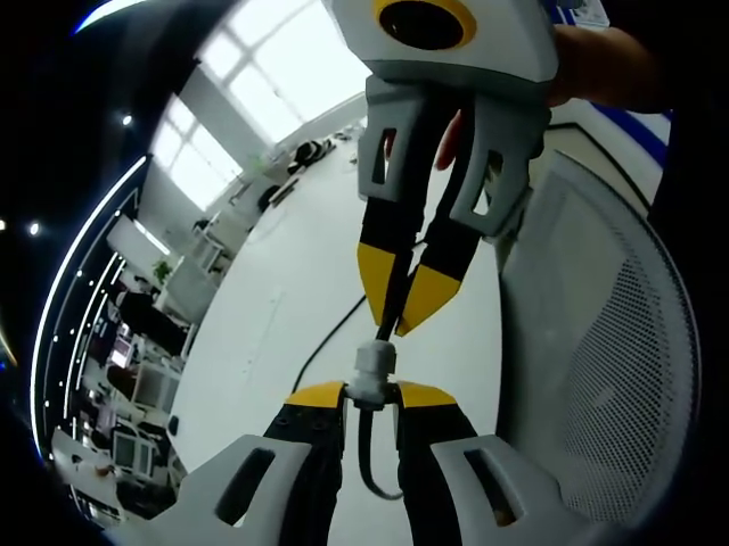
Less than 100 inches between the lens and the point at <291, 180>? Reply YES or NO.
YES

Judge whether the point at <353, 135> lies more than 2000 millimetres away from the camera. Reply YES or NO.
NO

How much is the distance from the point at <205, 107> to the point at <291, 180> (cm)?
215.3 centimetres

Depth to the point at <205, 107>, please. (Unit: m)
Roughly 1.867 metres from the viewpoint.

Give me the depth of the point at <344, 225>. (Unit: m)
About 0.701 metres from the camera.

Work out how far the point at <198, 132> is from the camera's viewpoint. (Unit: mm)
Depth: 2160 millimetres.

